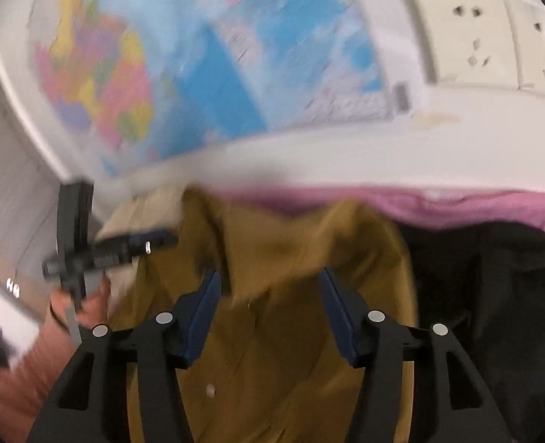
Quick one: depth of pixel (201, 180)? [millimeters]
309 millimeters
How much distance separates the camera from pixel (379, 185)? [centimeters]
19.0 centimeters
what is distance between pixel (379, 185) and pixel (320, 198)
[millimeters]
67 millimeters
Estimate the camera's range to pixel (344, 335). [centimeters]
7.4 centimeters
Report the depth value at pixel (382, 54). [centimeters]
10.4 centimeters
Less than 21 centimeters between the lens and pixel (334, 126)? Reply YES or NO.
YES
